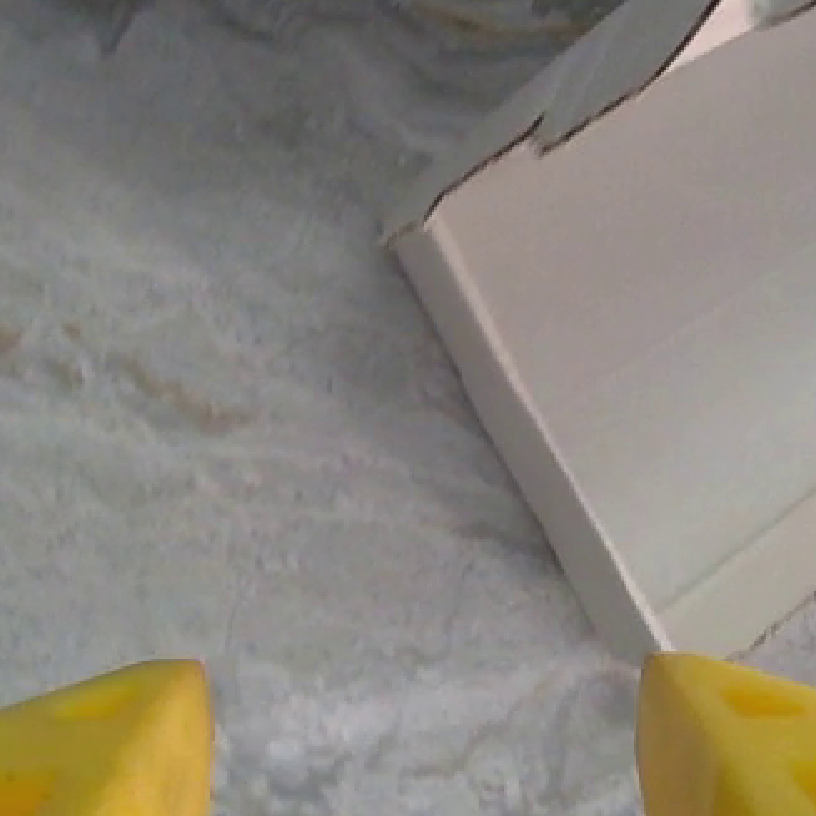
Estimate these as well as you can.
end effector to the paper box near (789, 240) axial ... 203 mm.
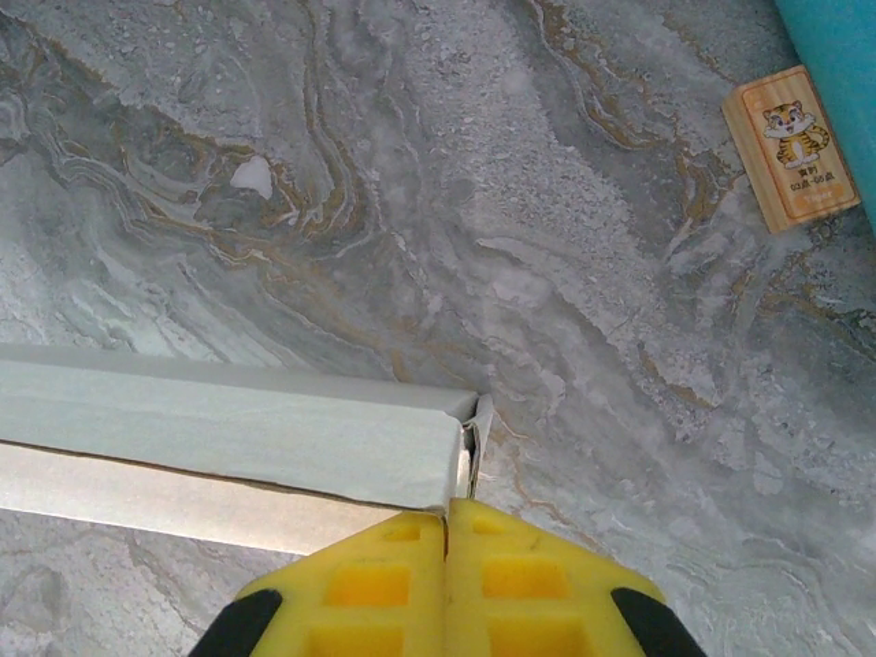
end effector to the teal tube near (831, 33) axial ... 158 mm.
